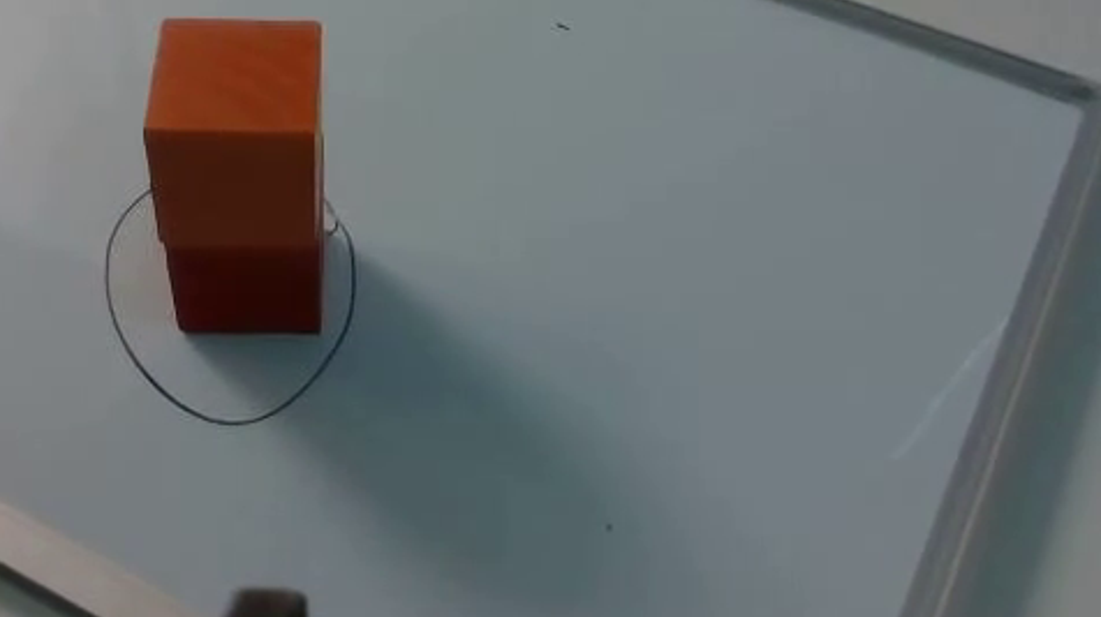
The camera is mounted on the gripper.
Looking at the orange cube at column 234, row 128, how wide is it, in centimetres? Digits only.

5.0

What's the z-distance of the red cube at column 244, row 287 from the camera, in centimetres? Digits only.

45.3

how far is it the red cube at column 244, row 287 to the orange cube at column 234, row 128
Answer in centimetres. Digits only.

7.3

